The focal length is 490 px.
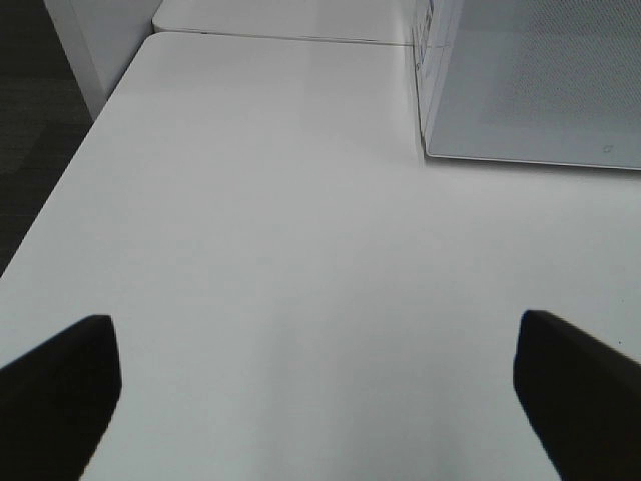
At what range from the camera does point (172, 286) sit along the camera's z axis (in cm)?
41.3

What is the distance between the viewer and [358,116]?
561 mm

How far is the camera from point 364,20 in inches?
27.55

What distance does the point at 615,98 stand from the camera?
43.5 centimetres

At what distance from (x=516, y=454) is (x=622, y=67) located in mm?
317

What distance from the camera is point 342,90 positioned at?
0.593m

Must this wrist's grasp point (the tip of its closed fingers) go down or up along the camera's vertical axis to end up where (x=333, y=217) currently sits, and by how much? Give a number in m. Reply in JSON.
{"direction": "up", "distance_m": 0.032}

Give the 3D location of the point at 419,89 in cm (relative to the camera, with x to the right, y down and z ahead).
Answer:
(11.3, -14.5, 55.9)

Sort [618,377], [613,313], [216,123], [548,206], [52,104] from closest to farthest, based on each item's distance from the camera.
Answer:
[618,377], [613,313], [548,206], [216,123], [52,104]

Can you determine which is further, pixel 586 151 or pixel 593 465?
pixel 586 151

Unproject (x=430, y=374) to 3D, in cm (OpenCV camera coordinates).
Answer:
(8.2, 11.4, 36.5)

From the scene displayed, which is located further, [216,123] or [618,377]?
[216,123]

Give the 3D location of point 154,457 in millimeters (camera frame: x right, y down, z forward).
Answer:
(-107, 156, 327)

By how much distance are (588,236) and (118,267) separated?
41.6cm

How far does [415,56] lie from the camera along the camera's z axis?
621mm

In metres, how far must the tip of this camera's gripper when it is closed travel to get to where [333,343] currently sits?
0.267

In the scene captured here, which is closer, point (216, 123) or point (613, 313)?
point (613, 313)

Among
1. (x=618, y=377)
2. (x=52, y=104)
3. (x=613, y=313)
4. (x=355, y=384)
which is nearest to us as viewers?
(x=618, y=377)

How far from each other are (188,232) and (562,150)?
36.4 cm

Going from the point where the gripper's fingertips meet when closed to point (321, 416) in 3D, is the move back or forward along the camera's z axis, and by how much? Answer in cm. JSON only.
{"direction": "forward", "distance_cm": 22.4}

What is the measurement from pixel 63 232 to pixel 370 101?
351mm

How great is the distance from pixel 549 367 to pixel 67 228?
44.5cm

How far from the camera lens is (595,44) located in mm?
401

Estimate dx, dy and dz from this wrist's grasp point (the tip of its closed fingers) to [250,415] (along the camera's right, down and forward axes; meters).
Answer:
(-0.047, 0.104, 0.224)

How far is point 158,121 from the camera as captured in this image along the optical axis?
0.555m

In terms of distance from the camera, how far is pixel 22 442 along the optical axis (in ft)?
0.273

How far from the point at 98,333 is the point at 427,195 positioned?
0.407 meters
